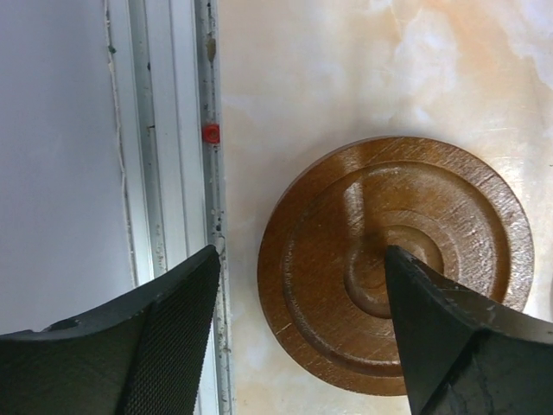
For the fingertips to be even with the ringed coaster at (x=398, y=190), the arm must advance 0.016 meters.
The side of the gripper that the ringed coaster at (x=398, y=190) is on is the right.
